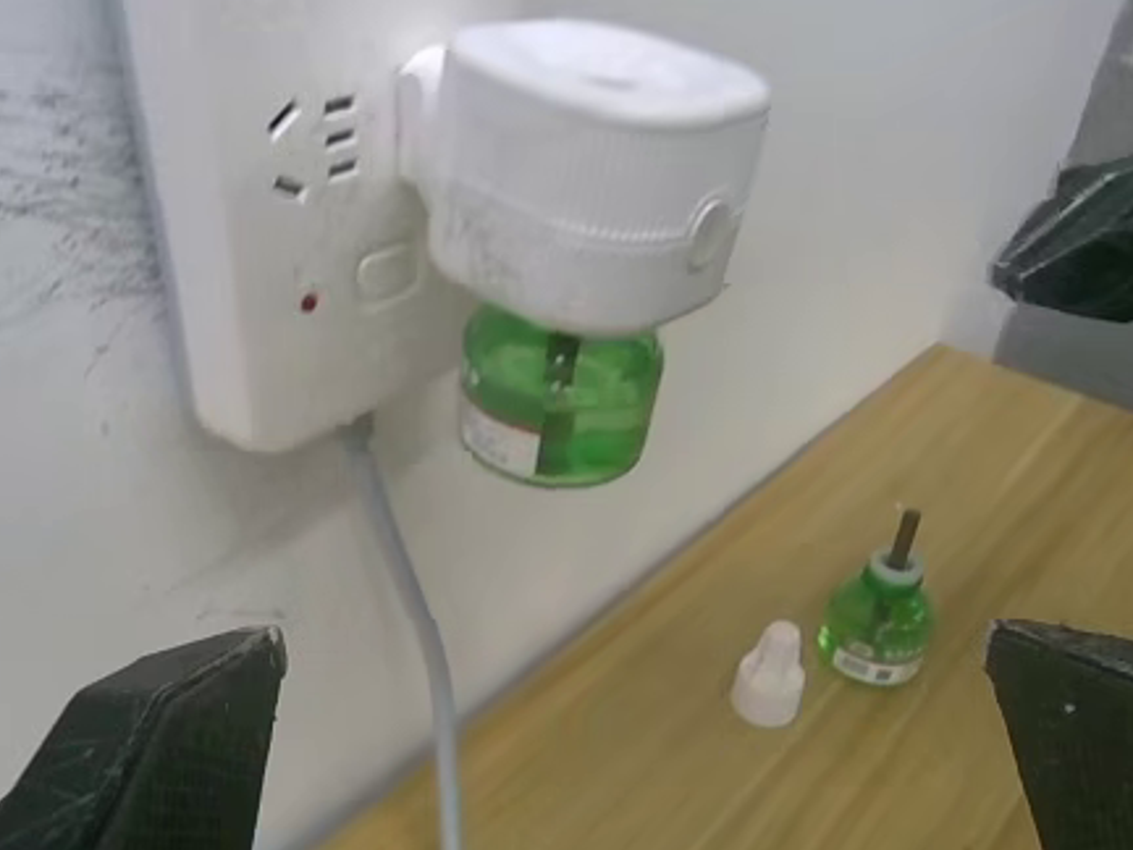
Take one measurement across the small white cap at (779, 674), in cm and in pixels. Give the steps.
Real span ≈ 2.4 cm
Endpoints: (738, 674), (803, 674)
Apparent span = 803 − 738 = 65 px
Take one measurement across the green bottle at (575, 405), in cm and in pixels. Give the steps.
Real span ≈ 3.8 cm
Endpoints: (462, 387), (648, 417)
Apparent span = √((648 − 462)² + (417 − 387)²) = 188 px
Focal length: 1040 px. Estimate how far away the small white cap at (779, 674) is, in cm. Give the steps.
Depth = focal length × real span ÷ apparent span = 1040 × 2.4 ÷ 65 = 38.4 cm
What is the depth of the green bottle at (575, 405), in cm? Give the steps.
Depth = focal length × real span ÷ apparent span = 1040 × 3.8 ÷ 188 = 21.0 cm
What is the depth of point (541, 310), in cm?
17.3
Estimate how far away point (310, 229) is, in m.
0.202
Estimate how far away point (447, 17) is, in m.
0.205
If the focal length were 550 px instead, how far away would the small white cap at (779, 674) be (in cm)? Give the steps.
Depth = focal length × real span ÷ apparent span = 550 × 2.4 ÷ 65 = 20.3 cm
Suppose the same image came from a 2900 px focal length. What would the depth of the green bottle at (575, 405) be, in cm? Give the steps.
Depth = focal length × real span ÷ apparent span = 2900 × 3.8 ÷ 188 = 58.6 cm
